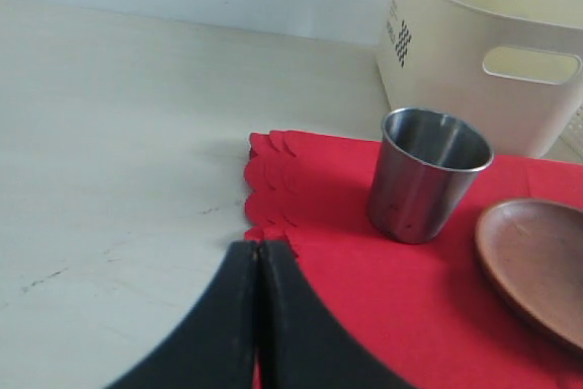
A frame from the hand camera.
the cup at [433, 154] real width ... 6.2 cm.
line length the cup at [433, 154] to the round brown wooden plate at [529, 238] ... 9.6 cm.
length (the cup at [433, 154]) ... 9.6 cm.
